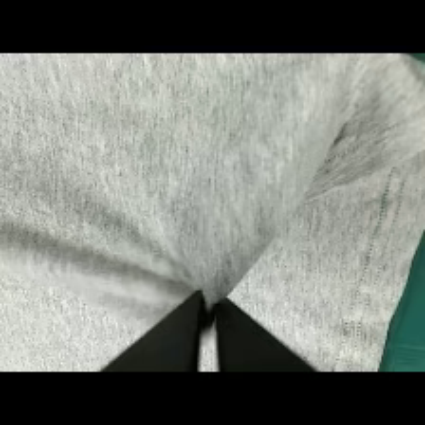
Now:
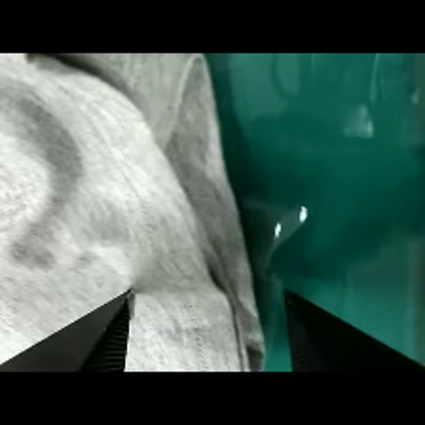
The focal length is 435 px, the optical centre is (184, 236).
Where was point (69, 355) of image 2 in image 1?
on the gripper
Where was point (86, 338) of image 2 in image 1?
on the gripper
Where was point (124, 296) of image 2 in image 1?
on the gripper
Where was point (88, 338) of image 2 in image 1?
on the gripper
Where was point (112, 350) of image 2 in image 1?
on the gripper
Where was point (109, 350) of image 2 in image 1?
on the gripper
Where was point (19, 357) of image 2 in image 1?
on the gripper
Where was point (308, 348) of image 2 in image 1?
on the gripper
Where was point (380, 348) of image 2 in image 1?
on the gripper
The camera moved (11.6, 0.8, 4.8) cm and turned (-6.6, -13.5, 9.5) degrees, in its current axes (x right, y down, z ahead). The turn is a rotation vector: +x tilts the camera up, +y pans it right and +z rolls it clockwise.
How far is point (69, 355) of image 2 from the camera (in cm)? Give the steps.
Same point in image 1: it moves with the camera, so can't triangulate
Depth: about 11.6 cm
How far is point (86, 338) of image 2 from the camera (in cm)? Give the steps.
Same point in image 1: it moves with the camera, so can't triangulate
Depth: about 12.7 cm
